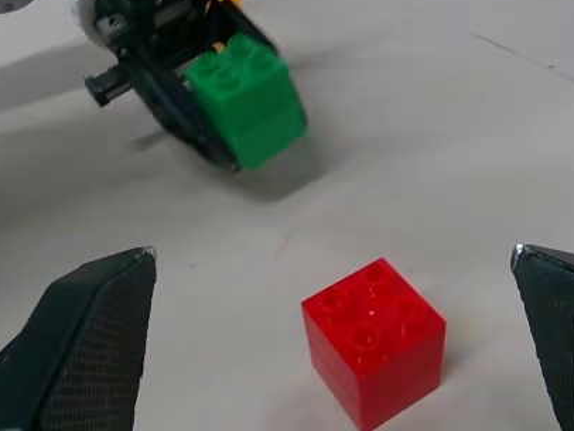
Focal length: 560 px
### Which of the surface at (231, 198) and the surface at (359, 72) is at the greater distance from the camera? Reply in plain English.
Of the surface at (231, 198) and the surface at (359, 72), the one farther from the camera is the surface at (359, 72).

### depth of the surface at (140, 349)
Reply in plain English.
Seen from the camera, the surface at (140, 349) lies at a depth of 3.7 inches.

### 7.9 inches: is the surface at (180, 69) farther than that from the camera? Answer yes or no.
Yes.

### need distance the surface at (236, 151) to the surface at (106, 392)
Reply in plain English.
The surface at (236, 151) and the surface at (106, 392) sit about 6.3 inches from each other.

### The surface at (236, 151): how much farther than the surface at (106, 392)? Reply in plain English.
With the surface at (106, 392) set to zero depth, the surface at (236, 151) sits at 6.0 inches.

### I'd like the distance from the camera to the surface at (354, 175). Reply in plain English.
In this image, the depth of the surface at (354, 175) is roughly 10.0 inches.

